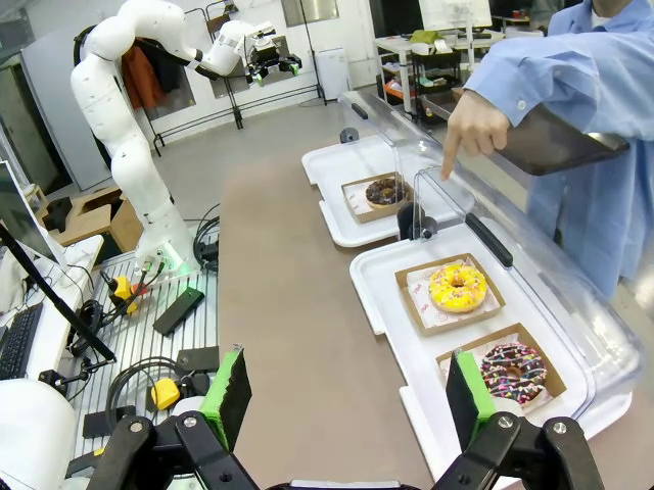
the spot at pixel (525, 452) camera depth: 8 centimeters
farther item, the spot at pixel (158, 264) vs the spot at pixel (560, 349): the spot at pixel (158, 264)
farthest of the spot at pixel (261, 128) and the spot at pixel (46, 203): the spot at pixel (261, 128)
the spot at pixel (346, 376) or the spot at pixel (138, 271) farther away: the spot at pixel (138, 271)
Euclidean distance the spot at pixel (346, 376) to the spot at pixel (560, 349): 32 centimeters
